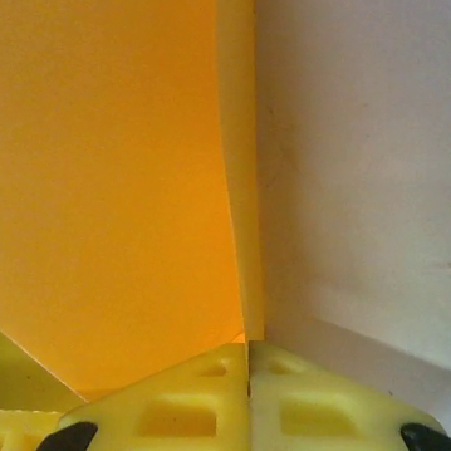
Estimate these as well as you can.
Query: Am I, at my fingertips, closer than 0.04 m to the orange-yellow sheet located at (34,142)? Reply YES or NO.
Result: NO.
